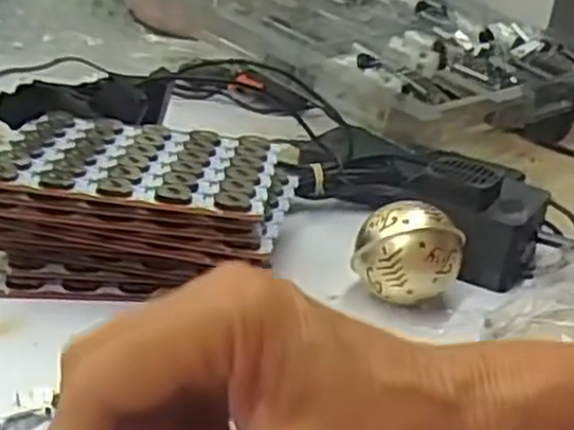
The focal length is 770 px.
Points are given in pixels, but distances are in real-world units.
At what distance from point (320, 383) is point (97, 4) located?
3.084 feet

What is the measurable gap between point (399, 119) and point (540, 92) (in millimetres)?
156

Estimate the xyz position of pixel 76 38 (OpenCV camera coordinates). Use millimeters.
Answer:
(-215, -180, 778)

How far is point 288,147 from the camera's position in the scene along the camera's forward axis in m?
0.620

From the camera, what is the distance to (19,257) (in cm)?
39.9

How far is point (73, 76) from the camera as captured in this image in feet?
2.591

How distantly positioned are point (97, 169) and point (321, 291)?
0.139m

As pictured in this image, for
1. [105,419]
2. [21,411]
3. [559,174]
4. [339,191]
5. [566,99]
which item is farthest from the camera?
[566,99]

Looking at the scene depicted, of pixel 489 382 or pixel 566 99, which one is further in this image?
pixel 566 99

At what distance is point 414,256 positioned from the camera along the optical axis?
396 mm

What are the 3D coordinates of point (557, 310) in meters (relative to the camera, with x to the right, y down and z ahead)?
(0.149, 0.053, 0.434)

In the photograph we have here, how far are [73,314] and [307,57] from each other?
0.346 meters

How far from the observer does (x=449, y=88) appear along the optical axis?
641 mm

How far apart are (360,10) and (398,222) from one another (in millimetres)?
484

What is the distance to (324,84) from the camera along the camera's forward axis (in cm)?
64.1

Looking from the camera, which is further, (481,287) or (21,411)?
(481,287)

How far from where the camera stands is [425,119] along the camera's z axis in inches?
22.81

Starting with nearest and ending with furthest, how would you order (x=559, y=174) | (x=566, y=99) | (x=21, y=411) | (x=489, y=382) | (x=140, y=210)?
1. (x=489, y=382)
2. (x=21, y=411)
3. (x=140, y=210)
4. (x=559, y=174)
5. (x=566, y=99)

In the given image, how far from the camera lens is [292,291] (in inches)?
8.64

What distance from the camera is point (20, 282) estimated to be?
39.4 cm

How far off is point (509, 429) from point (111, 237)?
22.4cm

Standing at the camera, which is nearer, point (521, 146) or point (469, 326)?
point (469, 326)

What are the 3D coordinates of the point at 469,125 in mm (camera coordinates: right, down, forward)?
(140, -68, 606)
